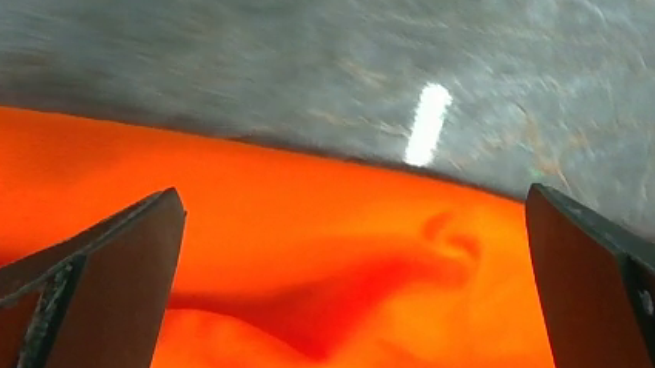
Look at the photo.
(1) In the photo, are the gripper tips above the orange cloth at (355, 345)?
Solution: Yes.
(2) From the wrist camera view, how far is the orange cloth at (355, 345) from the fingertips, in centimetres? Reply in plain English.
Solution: The orange cloth at (355, 345) is located 9.2 cm from the end effector's fingertips.
